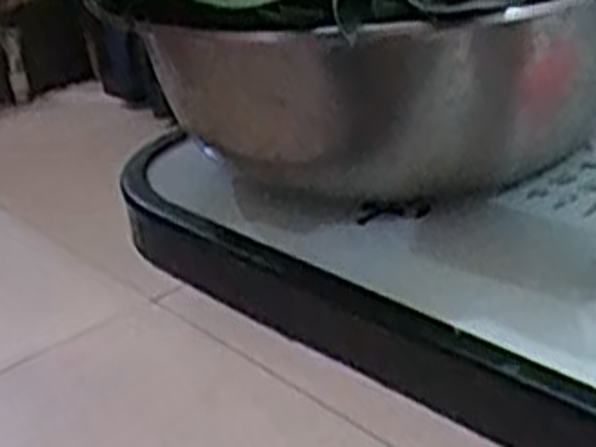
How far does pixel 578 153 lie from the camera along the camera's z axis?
52.0 centimetres

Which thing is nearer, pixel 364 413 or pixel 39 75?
pixel 364 413

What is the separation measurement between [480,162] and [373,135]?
0.166 feet

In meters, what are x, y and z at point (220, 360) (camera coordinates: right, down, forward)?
(-0.090, 0.160, 1.326)

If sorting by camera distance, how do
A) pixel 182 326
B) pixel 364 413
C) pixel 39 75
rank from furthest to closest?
pixel 39 75 → pixel 182 326 → pixel 364 413

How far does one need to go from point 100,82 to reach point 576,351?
6.674 feet

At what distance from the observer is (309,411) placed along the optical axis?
115.7 cm

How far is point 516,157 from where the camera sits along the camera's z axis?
1.662 ft

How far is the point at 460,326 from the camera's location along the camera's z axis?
41.1 centimetres

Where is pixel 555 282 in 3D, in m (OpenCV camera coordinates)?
(0.099, 0.023, 0.439)

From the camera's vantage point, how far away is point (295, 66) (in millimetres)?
461

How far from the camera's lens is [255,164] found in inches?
20.17

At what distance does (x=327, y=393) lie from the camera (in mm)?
1160

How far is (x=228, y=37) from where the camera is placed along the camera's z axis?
456mm

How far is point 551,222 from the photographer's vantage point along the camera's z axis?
0.487 metres

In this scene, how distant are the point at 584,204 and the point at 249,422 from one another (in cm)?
71.9

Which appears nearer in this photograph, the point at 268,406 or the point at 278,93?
the point at 278,93

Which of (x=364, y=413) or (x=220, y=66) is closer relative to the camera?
(x=220, y=66)

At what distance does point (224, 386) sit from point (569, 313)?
2.964ft

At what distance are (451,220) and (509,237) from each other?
3.5cm

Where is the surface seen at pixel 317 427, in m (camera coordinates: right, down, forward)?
(0.019, 0.205, 1.143)

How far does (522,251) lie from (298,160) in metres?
0.105

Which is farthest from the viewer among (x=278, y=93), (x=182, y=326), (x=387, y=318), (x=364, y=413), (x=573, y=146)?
(x=182, y=326)
